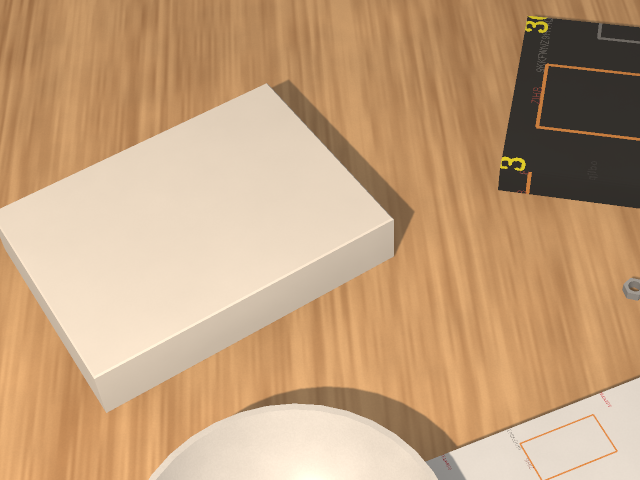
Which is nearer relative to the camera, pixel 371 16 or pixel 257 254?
pixel 257 254

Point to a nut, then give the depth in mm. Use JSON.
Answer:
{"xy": [629, 292], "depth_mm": 588}

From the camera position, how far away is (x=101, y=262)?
58.5 cm

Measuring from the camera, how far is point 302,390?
56.7 cm

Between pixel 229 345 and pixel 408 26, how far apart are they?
0.838 feet

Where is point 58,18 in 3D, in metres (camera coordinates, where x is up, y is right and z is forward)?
(0.141, -0.166, 0.756)

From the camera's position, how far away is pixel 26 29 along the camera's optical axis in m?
0.751

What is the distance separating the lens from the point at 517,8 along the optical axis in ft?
2.423

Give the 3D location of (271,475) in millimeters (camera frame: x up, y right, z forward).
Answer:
(-104, -21, 526)

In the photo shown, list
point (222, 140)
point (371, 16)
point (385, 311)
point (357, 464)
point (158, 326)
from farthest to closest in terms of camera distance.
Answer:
point (371, 16), point (222, 140), point (385, 311), point (158, 326), point (357, 464)

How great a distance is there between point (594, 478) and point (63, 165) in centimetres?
33.9

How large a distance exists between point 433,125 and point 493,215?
0.244 ft

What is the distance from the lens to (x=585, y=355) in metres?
0.572

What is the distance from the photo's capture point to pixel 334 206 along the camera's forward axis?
1.969 ft

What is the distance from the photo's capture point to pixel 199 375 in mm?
576

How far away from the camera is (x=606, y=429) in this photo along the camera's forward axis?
53.2 centimetres

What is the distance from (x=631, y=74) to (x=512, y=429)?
9.53 inches

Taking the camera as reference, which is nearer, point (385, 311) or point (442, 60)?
point (385, 311)
